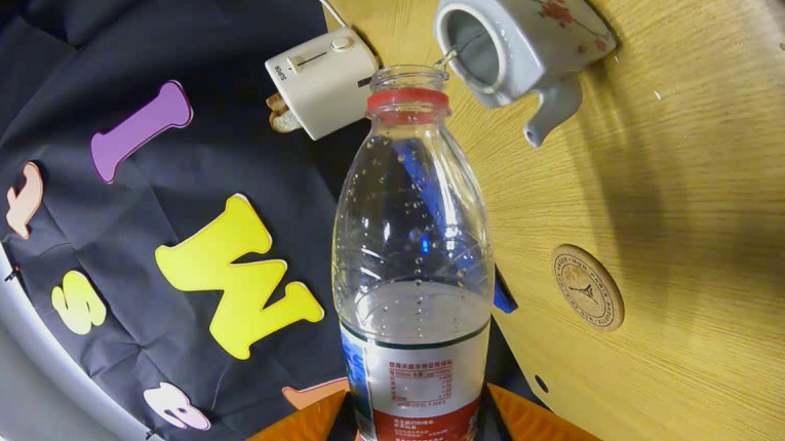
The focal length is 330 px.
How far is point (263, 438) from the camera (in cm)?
8.9
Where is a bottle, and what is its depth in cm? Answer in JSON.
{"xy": [409, 256], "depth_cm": 9.6}
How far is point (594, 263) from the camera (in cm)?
28.1
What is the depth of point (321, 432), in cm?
9.9
